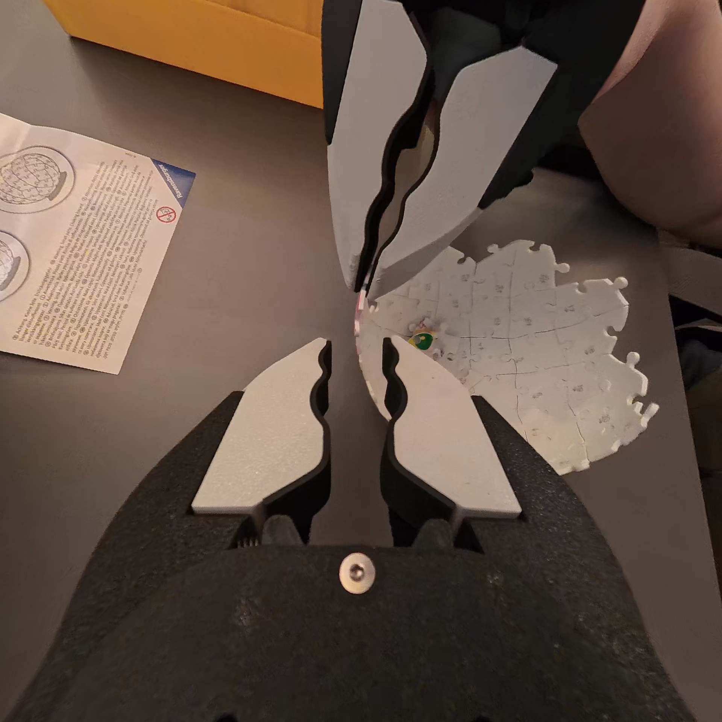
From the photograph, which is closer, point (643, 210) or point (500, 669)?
point (500, 669)

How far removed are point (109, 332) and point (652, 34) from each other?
31.2cm

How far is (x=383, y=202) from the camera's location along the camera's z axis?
0.392ft

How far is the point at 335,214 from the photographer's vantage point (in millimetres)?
122

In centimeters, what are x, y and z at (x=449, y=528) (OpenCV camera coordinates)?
(1.7, 3.3, 5.9)

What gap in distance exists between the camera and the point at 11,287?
178 millimetres

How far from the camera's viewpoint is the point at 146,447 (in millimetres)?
175

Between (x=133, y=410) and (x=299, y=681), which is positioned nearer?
(x=299, y=681)

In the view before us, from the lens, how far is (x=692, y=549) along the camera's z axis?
22.5 cm

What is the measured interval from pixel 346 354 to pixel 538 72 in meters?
0.16

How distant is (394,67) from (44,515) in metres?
0.26

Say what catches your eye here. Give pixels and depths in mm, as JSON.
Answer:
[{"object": "folded instruction leaflet", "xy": [90, 250], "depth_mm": 191}, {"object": "yellow box", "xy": [203, 43], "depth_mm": 208}, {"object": "grey table", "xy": [242, 273], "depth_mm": 206}, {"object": "puzzle ball", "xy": [527, 351], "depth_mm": 181}]

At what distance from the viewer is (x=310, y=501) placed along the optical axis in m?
0.07

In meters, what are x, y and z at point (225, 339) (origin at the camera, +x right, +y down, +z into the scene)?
(-0.088, -0.014, 0.196)

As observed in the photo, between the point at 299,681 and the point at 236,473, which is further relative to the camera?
the point at 236,473

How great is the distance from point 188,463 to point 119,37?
0.32m

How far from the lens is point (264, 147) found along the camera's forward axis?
229 millimetres

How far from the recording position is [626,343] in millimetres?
253
